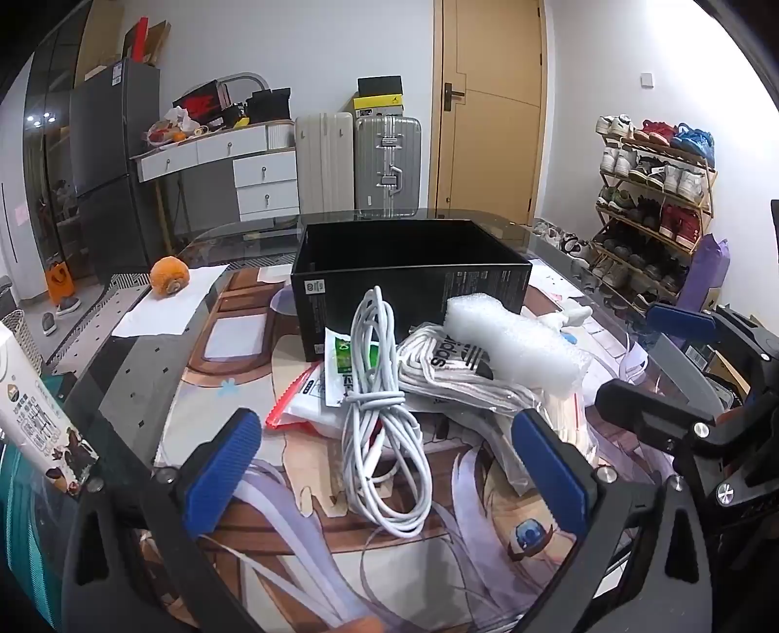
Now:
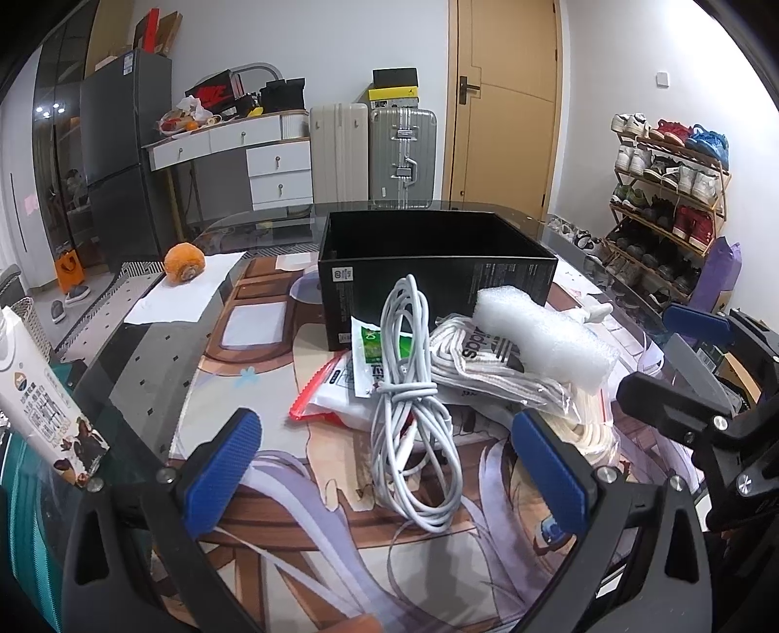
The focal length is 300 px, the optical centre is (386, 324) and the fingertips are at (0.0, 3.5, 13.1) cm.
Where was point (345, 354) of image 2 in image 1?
[319, 364]
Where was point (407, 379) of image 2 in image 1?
[374, 388]
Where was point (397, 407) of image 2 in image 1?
[365, 416]
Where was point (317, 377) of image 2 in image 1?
[292, 387]
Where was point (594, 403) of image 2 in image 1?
[567, 409]
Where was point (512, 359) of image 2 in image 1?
[482, 366]
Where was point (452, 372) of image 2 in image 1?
[421, 381]
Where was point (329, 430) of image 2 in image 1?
[304, 439]
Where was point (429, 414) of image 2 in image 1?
[396, 422]
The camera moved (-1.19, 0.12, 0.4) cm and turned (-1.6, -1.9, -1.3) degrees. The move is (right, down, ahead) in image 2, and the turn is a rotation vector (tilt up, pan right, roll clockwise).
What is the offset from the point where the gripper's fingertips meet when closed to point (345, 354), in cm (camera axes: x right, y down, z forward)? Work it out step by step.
In image 1: (319, 364)
Lens distortion: too large to triangulate
Estimated depth ≈ 19.2 cm
Right of the camera = (x - centre x) · depth / focal length = (345 - 386) · 19.2 / 300 = -2.6 cm
Down from the camera = (y - centre y) · depth / focal length = (354 - 324) · 19.2 / 300 = 1.9 cm
From the fingertips = (right, down, depth) - fingertips = (-2.6, 1.9, 19.2) - (0.0, 3.5, 13.1) = (-2.6, -1.6, 6.1) cm
Would closing now pinch that exact spot? no
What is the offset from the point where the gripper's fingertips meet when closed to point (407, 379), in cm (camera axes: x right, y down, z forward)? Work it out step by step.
In image 1: (374, 388)
Lens distortion: small
Without the rotation = (374, 388) rotated by (1.6, 1.9, 1.3) degrees = (383, 379)
Shift in x = 383 - 407 = -24 px
Pixels from centre = 383 - 386 = -3 px
Depth = (focal length · move right - pixels from centre · move ahead) / shift = (300 · (-1.19) - (-3) · 0.4) / (-24) = (-357 - (-1.2)) / (-24) = -355.8 / (-24) = 14.8 cm
Right of the camera = (x - centre x) · depth / focal length = (407 - 386) · 14.8 / 300 = 1.0 cm
Down from the camera = (y - centre y) · depth / focal length = (379 - 324) · 14.8 / 300 = 2.7 cm
From the fingertips = (right, down, depth) - fingertips = (1.0, 2.7, 14.8) - (0.0, 3.5, 13.1) = (1.0, -0.8, 1.7) cm
Would closing now pinch that exact spot? no
